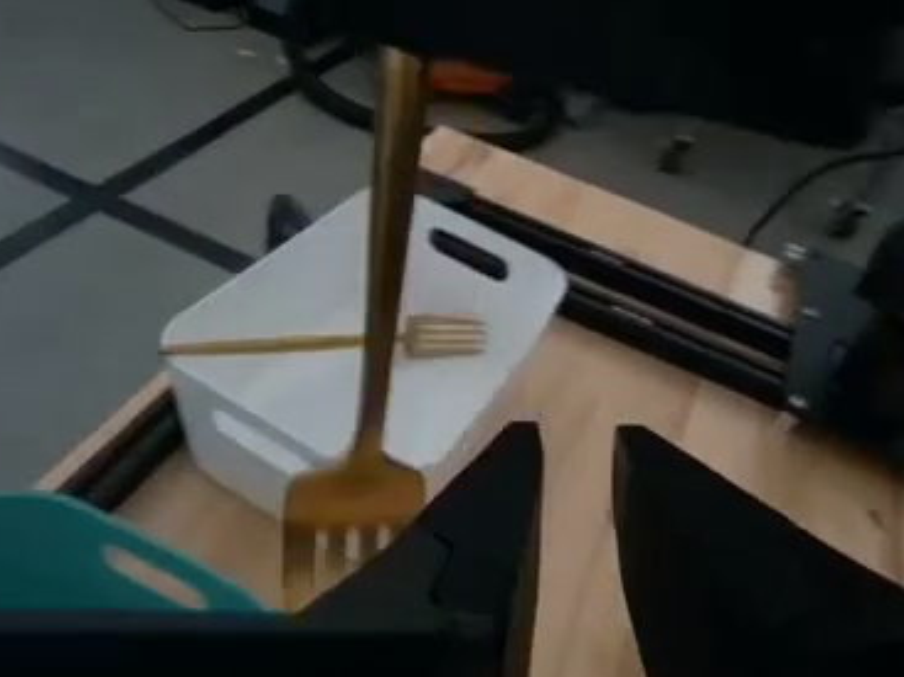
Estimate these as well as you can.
Where is the white bin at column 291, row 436 left-right relative to the gripper fingers, and how far, in inches? Answer: left by 4
Estimate how much forward motion is left before the fingertips draw even with the gold fork at column 439, row 336. Answer in inches. Answer: 15
How far away along the pointing direction is the white bin from the gripper fingertips, in inches? Answer: 8
Relative to my gripper, is the gold fork at column 439, row 336 on the left or the right? Answer: left
